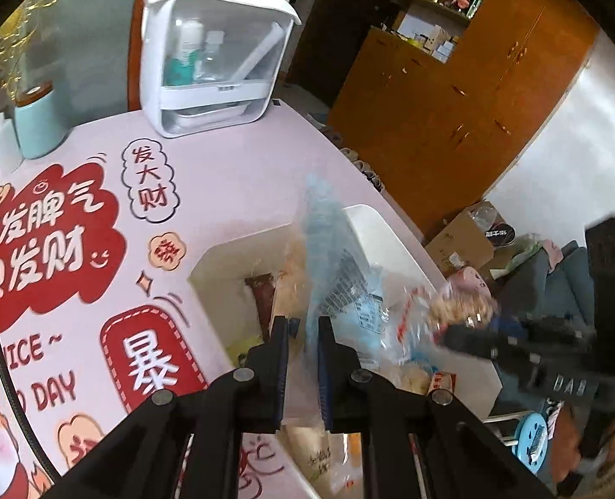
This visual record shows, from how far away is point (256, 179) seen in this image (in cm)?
42.7

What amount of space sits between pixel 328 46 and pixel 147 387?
3186mm

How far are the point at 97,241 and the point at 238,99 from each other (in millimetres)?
353

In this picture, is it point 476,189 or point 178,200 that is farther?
point 476,189

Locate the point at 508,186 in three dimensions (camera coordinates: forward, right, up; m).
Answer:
(1.418, 1.414, 0.452)

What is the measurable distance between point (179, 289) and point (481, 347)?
0.979 feet

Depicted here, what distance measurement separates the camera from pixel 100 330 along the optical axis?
0.697 feet

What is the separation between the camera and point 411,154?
165.8 centimetres

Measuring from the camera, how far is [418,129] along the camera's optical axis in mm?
1549

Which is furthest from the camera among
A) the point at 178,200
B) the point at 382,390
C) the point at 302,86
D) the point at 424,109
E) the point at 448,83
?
the point at 302,86

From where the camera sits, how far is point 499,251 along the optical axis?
1.437 metres

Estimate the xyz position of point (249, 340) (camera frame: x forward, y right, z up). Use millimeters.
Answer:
(263, -61, -97)

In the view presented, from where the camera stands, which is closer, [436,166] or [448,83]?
[448,83]

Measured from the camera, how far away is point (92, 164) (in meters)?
0.327

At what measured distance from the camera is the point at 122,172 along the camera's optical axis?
0.340 m

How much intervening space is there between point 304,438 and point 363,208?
0.915ft

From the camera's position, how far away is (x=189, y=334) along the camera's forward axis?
252mm
